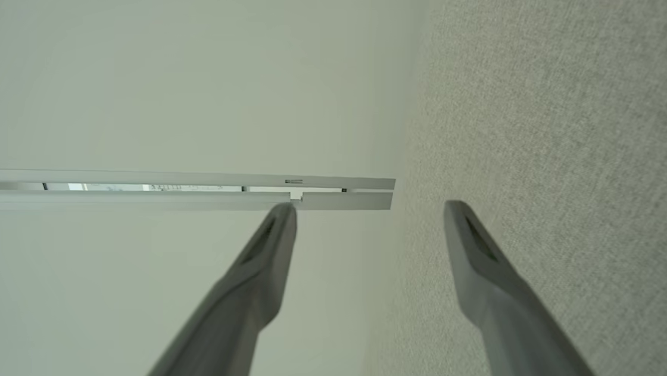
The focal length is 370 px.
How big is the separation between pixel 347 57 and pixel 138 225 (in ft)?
1.719

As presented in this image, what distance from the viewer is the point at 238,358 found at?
7.2 centimetres

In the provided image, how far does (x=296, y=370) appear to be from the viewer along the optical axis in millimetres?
1080

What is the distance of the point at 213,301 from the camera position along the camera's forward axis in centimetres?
7.7

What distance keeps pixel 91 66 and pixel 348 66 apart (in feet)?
1.440

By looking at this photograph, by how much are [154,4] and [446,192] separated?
0.578 meters

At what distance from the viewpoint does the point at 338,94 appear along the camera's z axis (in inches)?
27.40

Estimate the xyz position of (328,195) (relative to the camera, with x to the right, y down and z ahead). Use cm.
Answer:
(-0.9, 1.7, 80.4)

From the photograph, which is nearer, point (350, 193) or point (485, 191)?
point (485, 191)

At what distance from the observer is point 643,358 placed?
0.399 ft

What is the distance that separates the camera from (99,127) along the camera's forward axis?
695 mm

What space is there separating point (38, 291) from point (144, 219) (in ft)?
0.957

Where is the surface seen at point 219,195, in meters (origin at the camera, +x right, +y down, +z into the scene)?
(-0.227, 0.015, 0.757)

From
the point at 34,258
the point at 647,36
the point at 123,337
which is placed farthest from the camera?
the point at 123,337

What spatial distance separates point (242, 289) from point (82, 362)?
1081 mm

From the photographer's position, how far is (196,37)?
2.076 feet

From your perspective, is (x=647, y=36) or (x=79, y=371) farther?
(x=79, y=371)

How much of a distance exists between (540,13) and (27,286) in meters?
1.001

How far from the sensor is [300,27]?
635mm

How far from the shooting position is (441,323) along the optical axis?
10.93 inches

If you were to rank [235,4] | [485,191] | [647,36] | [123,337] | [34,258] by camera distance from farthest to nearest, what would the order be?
1. [123,337]
2. [34,258]
3. [235,4]
4. [485,191]
5. [647,36]

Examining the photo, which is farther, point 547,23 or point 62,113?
point 62,113

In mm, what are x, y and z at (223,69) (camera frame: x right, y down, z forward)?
(-192, -208, 660)
